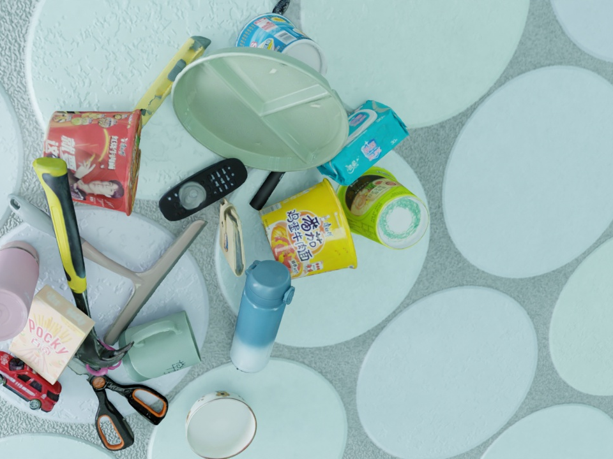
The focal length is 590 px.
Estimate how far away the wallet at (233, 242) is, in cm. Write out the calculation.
Edge pixels: (225, 197), (235, 276)
True size across the view ≈ 11.1 cm
Apparent size = √((235 − 225)² + (276 − 197)²) = 80 px
Distance from the camera = focal length × true size ÷ apparent size = 590 × 11.1 ÷ 80 = 81.9 cm
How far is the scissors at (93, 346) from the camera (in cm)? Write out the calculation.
Edge pixels: (72, 292), (126, 354)
True size across the view ≈ 12.2 cm
Apparent size = √((126 − 72)² + (354 − 292)²) = 82 px
Distance from the camera = focal length × true size ÷ apparent size = 590 × 12.2 ÷ 82 = 87.8 cm
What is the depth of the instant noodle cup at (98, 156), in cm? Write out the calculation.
Edge pixels: (125, 111), (126, 215)
True size across the view ≈ 13.3 cm
Apparent size = √((126 − 125)² + (215 − 111)²) = 104 px
Distance from the camera = focal length × true size ÷ apparent size = 590 × 13.3 ÷ 104 = 75.5 cm
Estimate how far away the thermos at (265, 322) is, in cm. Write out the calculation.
Edge pixels: (273, 260), (251, 372)
True size across the view ≈ 16.5 cm
Apparent size = √((273 − 251)² + (372 − 260)²) = 114 px
Distance from the camera = focal length × true size ÷ apparent size = 590 × 16.5 ÷ 114 = 85.4 cm
